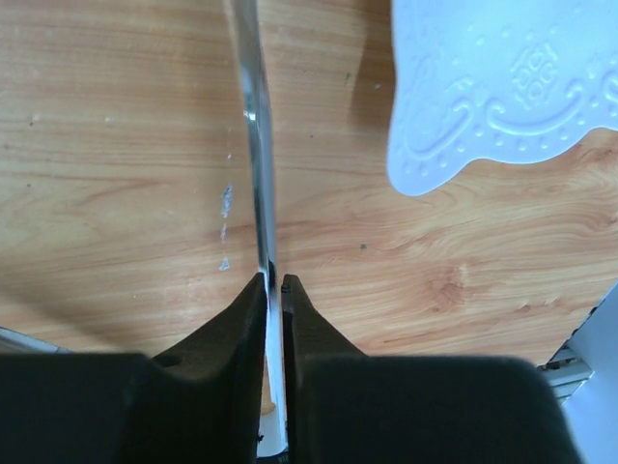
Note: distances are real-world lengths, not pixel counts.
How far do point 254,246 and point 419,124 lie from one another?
0.265 feet

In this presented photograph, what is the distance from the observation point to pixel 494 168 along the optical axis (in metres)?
0.192

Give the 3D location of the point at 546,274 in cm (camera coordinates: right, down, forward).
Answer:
(15.1, 2.7, 27.0)

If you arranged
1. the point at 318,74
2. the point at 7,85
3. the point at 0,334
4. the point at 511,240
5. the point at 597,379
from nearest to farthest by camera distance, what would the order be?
the point at 7,85, the point at 318,74, the point at 0,334, the point at 511,240, the point at 597,379

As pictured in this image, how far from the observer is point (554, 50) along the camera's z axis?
149 millimetres

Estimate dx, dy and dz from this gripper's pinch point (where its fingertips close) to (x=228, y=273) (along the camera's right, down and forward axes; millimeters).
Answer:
(-23, -1, 30)

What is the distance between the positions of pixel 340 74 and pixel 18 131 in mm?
100

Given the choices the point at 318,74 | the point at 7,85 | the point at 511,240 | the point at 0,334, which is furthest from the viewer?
the point at 511,240

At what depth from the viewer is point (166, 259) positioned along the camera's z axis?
0.535 feet

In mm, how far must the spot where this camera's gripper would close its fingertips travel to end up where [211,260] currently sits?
37

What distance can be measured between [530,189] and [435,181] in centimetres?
8.9

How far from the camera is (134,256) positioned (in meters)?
0.157

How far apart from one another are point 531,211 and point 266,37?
17.0 cm

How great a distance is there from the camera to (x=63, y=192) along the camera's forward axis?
13.2cm

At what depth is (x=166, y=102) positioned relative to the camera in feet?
0.413

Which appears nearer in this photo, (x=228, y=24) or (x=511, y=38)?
(x=228, y=24)

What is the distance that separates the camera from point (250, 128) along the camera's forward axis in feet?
0.460

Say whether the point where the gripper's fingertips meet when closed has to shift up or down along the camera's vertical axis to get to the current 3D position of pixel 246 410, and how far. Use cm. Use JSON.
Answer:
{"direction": "down", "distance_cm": 2.6}

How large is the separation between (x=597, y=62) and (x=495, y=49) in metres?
0.047

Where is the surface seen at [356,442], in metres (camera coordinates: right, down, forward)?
(0.004, 0.016, 0.031)

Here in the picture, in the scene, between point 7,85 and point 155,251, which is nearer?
point 7,85

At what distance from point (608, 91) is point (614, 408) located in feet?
1.249

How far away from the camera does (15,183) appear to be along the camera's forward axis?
0.125 metres

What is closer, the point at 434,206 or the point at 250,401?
the point at 250,401

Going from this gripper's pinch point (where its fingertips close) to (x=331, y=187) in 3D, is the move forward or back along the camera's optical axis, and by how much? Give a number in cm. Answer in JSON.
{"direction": "forward", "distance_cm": 1.9}

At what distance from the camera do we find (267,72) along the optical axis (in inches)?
5.14

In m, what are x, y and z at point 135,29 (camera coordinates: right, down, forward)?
(-0.047, -0.055, 0.111)
